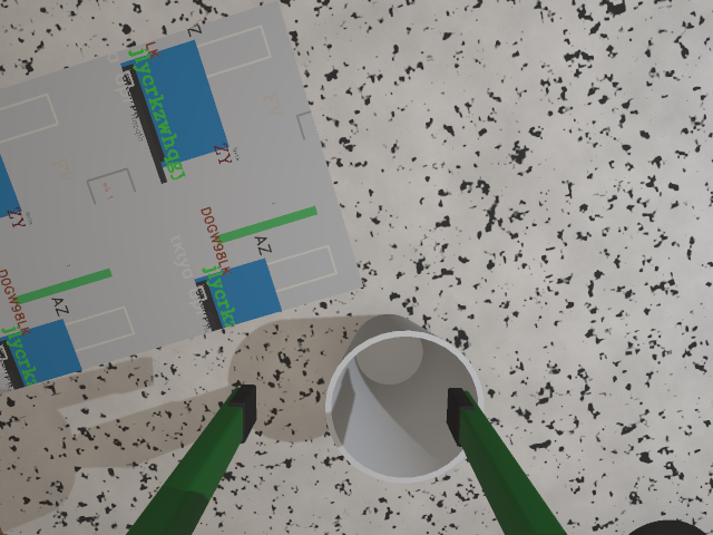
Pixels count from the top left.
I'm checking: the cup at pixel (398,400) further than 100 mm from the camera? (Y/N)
Y.
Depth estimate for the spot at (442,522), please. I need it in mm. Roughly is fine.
283
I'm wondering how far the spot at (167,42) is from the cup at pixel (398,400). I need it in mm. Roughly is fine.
299
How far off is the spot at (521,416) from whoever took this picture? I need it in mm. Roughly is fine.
275
